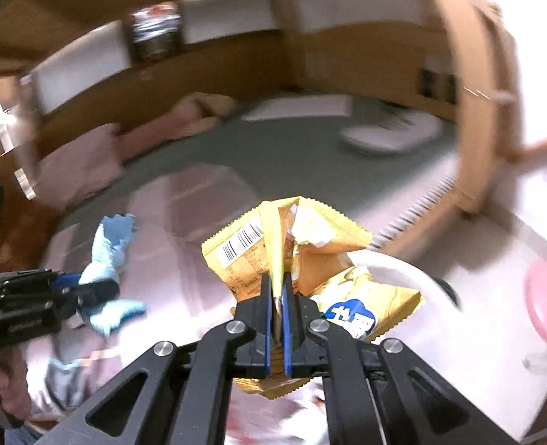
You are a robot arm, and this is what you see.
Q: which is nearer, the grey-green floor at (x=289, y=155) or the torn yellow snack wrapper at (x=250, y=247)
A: The torn yellow snack wrapper is in front.
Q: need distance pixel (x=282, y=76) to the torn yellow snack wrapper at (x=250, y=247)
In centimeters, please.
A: Close to 178.2 cm.
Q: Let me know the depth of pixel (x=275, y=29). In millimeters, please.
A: I'd say 1322 mm.
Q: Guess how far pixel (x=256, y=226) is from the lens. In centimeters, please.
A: Pixel (x=256, y=226) sits about 14.8 cm away.
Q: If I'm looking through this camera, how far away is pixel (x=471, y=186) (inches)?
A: It's roughly 16.3 in from the lens.
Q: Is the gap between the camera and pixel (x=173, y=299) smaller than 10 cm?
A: No.
